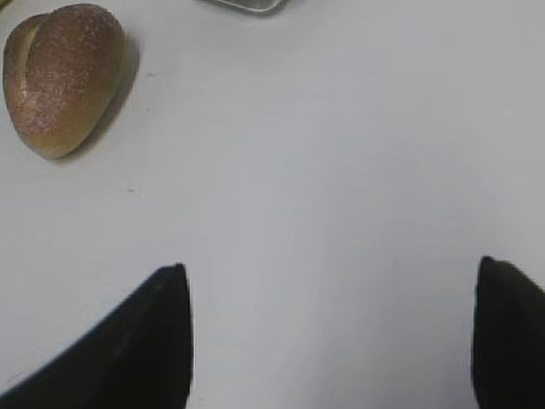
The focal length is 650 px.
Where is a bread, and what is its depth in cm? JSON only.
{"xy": [62, 76], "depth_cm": 38.2}
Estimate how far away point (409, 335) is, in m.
0.34
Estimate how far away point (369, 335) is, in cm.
34.5
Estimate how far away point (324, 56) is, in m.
0.46
